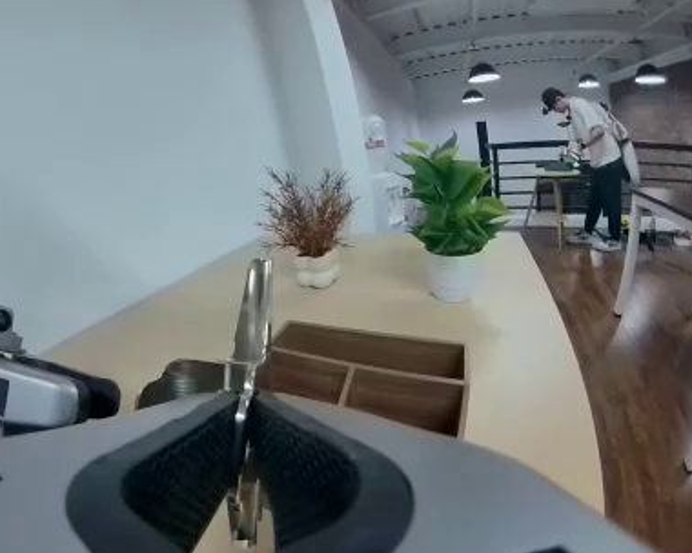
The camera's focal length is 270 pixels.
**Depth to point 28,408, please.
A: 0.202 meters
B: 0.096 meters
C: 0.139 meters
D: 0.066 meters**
D

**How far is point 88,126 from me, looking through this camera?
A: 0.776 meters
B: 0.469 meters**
B

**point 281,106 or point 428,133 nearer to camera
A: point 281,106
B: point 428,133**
A

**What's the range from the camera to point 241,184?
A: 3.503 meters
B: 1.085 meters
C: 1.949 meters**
B

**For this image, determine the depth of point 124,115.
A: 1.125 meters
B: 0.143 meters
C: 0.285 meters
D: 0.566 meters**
D

